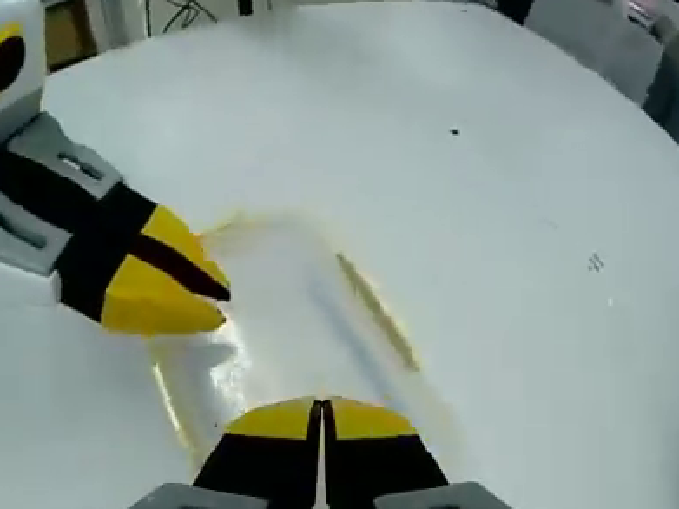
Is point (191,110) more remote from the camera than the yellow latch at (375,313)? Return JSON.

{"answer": true}

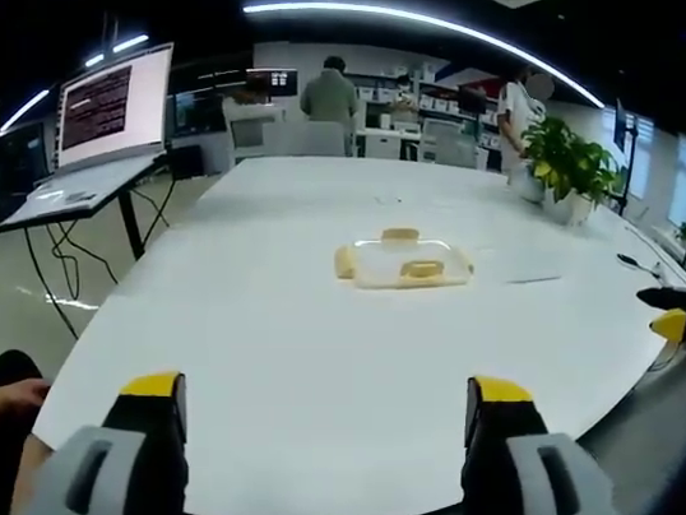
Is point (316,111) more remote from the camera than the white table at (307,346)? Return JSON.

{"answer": true}

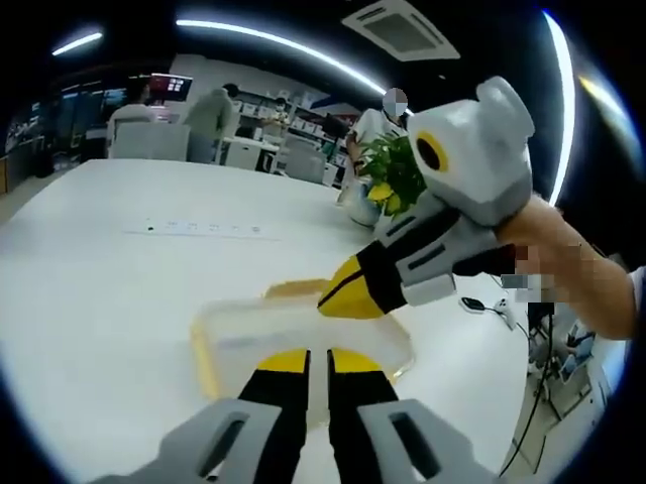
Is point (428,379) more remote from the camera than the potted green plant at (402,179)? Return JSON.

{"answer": false}

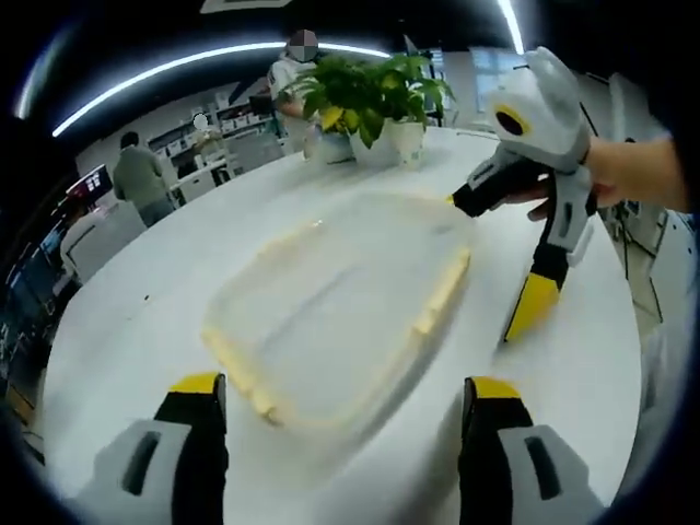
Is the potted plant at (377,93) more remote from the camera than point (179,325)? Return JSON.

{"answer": true}

